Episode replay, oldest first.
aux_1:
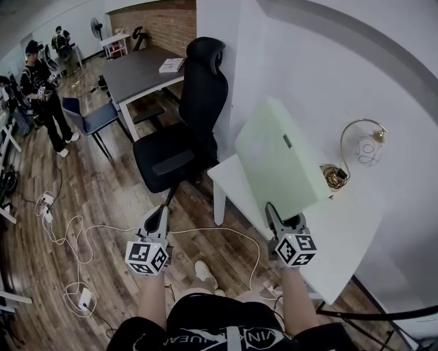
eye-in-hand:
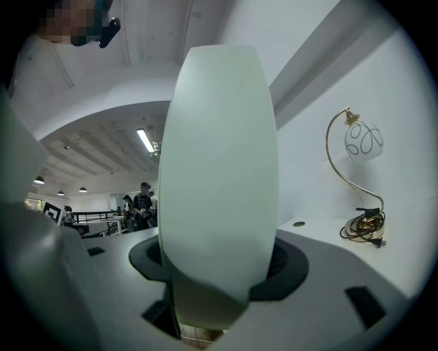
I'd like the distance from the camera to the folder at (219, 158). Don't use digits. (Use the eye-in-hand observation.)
six centimetres
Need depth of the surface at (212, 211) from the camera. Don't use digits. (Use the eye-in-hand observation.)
six centimetres
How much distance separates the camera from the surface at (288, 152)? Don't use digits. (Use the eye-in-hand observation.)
fifty-five centimetres
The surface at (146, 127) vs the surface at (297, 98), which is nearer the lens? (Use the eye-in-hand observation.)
the surface at (297, 98)
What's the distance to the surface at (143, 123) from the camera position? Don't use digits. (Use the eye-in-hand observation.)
two hundred forty-three centimetres
